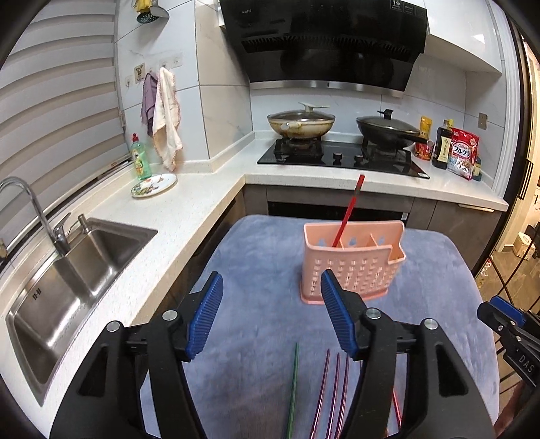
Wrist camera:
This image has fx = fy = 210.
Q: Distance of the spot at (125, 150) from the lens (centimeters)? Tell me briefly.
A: 80.1 cm from the camera.
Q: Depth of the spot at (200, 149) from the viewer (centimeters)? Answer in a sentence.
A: It's about 75.9 cm away.
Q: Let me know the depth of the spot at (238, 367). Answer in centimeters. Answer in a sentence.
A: The camera is 27.0 cm from the spot at (238, 367).
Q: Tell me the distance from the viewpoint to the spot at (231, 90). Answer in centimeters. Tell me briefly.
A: Around 87.5 cm.
